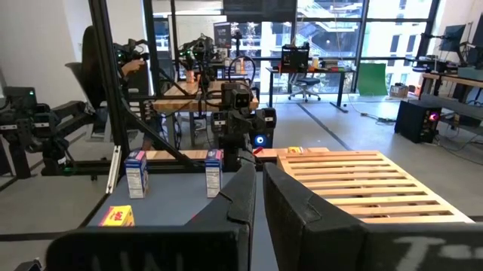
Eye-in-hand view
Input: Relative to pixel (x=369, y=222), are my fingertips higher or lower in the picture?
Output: Higher.
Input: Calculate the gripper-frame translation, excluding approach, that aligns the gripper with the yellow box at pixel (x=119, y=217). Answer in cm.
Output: Left 22.5 cm; down 23.9 cm.
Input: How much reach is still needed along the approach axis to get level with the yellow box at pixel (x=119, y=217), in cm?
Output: Approximately 25.6 cm.
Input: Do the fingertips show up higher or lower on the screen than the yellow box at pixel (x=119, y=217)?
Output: Higher.
